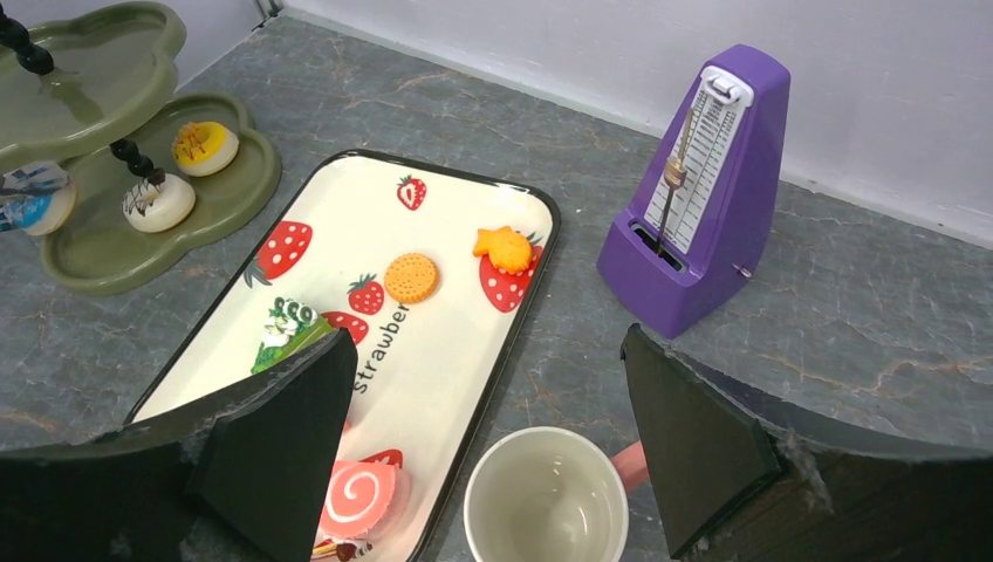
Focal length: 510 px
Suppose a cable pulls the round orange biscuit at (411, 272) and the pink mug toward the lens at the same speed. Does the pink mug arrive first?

Yes

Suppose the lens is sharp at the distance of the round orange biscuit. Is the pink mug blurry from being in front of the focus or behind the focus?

In front of the focus

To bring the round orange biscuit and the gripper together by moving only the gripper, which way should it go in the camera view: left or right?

Left

